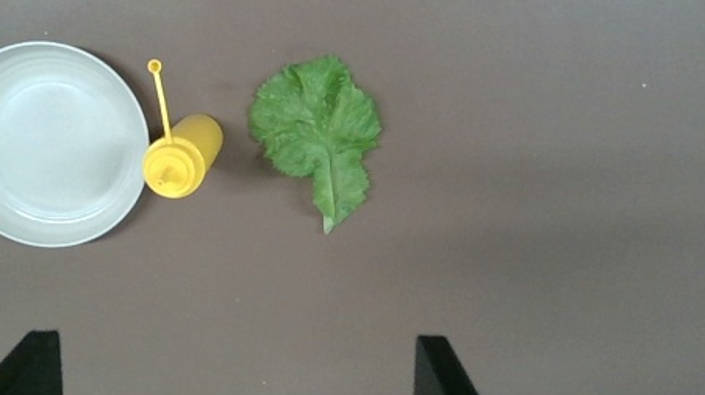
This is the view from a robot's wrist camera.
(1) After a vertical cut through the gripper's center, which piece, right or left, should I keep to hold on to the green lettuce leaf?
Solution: right
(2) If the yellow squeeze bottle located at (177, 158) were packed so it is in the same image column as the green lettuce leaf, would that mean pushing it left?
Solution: no
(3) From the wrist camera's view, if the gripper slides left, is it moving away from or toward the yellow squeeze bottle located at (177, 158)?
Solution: toward
